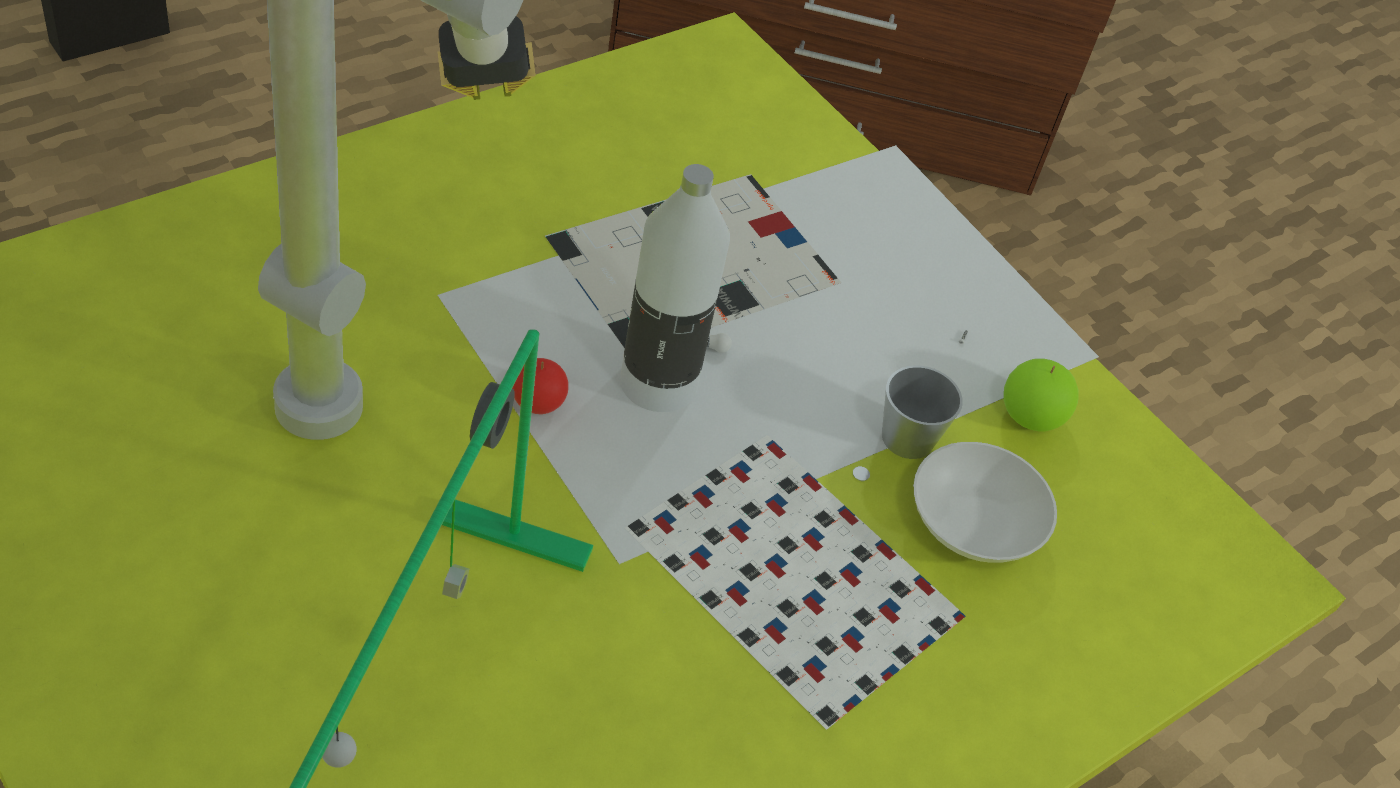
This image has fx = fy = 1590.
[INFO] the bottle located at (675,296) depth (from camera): 1.6 meters
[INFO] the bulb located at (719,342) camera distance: 1.8 meters
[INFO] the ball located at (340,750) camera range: 1.2 meters
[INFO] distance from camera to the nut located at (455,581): 1.4 meters
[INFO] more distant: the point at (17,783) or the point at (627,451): The point at (627,451)
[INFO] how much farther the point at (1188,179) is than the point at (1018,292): 1.3 meters
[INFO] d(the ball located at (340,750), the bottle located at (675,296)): 0.6 meters
